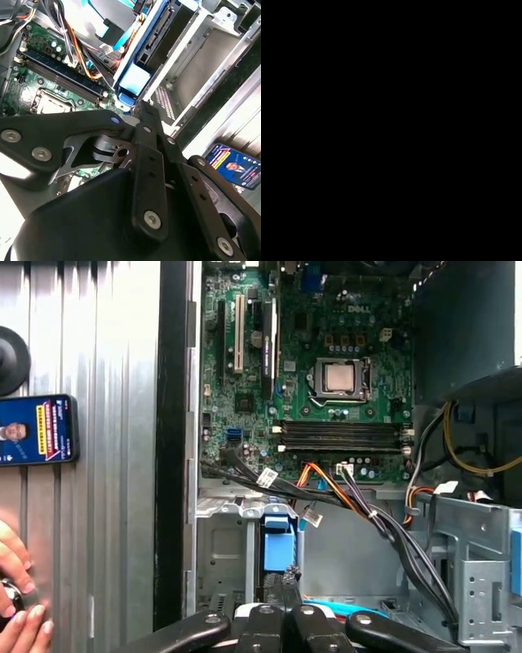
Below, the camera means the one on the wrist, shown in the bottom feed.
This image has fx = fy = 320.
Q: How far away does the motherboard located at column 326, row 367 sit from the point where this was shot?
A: 14.6 inches.
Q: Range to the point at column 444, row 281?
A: 12.9 inches.
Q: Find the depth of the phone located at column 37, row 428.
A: 14.5 inches.
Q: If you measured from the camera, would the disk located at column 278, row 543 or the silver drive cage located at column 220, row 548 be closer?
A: The disk.
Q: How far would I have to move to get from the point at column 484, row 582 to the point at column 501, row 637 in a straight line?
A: 1.6 inches.
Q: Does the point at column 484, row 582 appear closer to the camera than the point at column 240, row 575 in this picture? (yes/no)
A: Yes.
